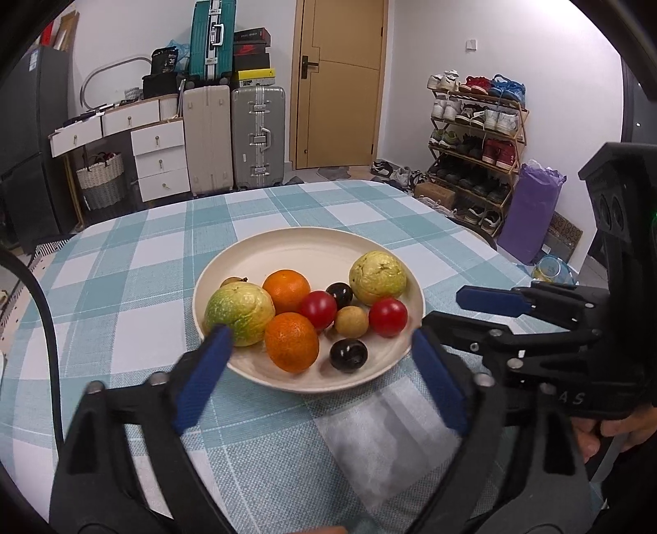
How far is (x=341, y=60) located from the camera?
2006mm

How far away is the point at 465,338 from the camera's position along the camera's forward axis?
0.365ft

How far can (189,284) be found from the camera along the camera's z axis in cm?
24.0

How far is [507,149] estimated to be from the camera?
1.123 m

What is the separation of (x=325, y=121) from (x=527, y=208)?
204.3 centimetres

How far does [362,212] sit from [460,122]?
5.356ft

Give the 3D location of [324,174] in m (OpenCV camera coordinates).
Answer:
(0.024, -0.822, 2.394)

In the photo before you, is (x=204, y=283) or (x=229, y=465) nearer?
(x=229, y=465)

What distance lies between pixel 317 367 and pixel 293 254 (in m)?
0.140

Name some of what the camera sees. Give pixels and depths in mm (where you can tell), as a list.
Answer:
- tan round fruit (350, 321): 181 mm
- green-yellow guava (239, 314): 157 mm
- cream plate (311, 247): 290 mm
- brownish fruit (232, 280)
- red tomato (317, 309): 183 mm
- checked tablecloth (122, 296): 212 mm

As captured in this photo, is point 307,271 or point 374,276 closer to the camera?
point 374,276

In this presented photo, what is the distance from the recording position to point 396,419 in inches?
5.49

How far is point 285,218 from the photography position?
37.4 centimetres

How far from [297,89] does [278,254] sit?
7.773 ft

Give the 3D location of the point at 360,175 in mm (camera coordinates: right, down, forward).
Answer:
(397, -842, 2468)

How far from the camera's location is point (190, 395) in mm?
63

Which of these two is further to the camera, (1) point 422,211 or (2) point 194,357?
(1) point 422,211

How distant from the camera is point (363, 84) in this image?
2270 millimetres
